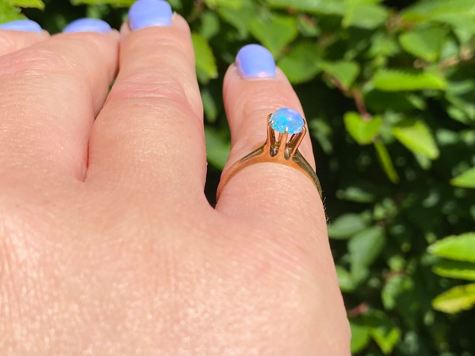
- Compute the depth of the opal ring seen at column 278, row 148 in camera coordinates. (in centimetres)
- The opal ring seen at column 278, row 148 appears at a camera distance of 10.1 cm.
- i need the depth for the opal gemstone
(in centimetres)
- The distance between the camera and the opal gemstone comes out to 10.0 cm.
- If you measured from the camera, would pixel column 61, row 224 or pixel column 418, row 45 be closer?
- Of pixel column 418, row 45 and pixel column 61, row 224, the one nearer the lens is pixel column 61, row 224.
